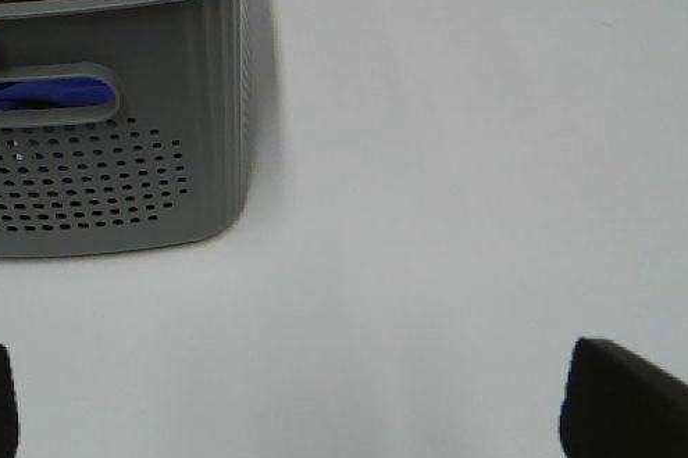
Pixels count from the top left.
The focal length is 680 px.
Give the straight-line distance between the grey perforated basket at pixel (59, 185) and the tool tip. No need to be exact.
=> roughly 30 centimetres
